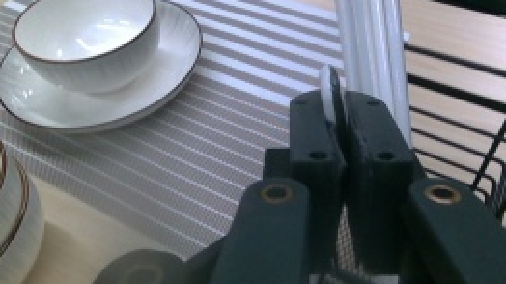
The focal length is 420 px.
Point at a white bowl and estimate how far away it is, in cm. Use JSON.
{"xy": [85, 31], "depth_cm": 38.0}
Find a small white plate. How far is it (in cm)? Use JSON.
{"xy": [51, 107], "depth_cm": 37.1}
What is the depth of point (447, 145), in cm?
34.5
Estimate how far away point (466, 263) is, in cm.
5.5
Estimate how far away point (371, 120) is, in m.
0.093
